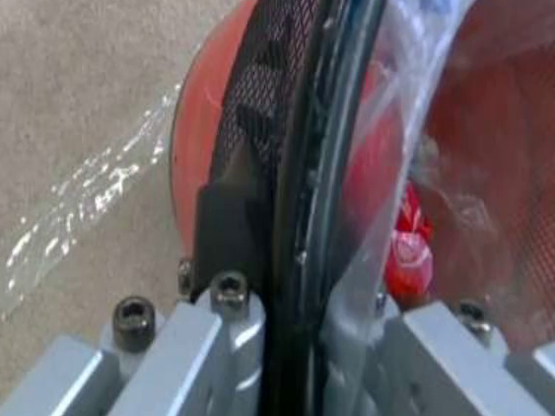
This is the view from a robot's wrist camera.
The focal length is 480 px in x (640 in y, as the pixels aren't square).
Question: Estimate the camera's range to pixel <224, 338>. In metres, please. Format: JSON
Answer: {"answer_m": 0.090}

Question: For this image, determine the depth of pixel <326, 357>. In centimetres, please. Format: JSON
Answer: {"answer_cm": 10.5}

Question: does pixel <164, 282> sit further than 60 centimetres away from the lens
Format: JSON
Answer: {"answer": false}

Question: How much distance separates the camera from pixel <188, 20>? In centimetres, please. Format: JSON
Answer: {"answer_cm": 44.1}

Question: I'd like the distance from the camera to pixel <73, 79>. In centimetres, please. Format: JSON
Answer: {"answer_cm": 40.8}

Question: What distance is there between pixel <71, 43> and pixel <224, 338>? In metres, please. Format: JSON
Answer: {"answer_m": 0.389}

